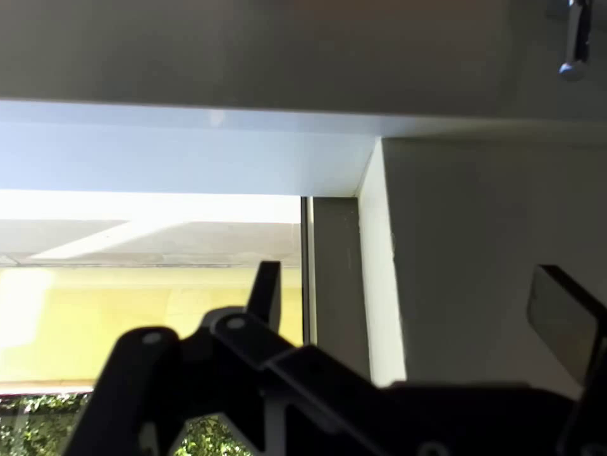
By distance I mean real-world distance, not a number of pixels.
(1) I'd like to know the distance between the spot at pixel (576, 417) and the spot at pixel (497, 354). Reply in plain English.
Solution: Just about 16.1 cm.
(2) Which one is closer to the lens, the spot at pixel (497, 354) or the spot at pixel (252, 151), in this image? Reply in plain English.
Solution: The spot at pixel (497, 354), it seems.
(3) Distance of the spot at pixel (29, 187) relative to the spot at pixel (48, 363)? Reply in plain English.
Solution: That's roughly 37.7 cm.
